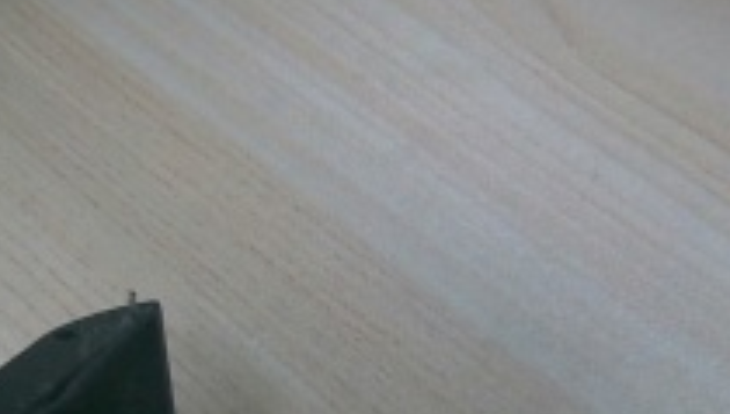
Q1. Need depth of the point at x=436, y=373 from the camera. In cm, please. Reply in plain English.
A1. From the viewpoint of this photo, the point at x=436, y=373 is 10.8 cm away.

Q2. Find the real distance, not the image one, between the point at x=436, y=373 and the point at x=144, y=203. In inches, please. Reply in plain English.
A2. The distance of the point at x=436, y=373 from the point at x=144, y=203 is about 2.2 in.

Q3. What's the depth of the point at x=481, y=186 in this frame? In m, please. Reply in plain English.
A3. Seen from the camera, the point at x=481, y=186 lies at a depth of 0.121 m.

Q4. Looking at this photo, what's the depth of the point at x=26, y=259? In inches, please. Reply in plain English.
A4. The range from the camera to the point at x=26, y=259 is 5.0 in.

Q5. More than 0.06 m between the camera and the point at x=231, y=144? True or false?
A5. True.

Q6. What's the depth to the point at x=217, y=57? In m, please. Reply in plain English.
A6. From the lens, the point at x=217, y=57 is about 0.140 m away.

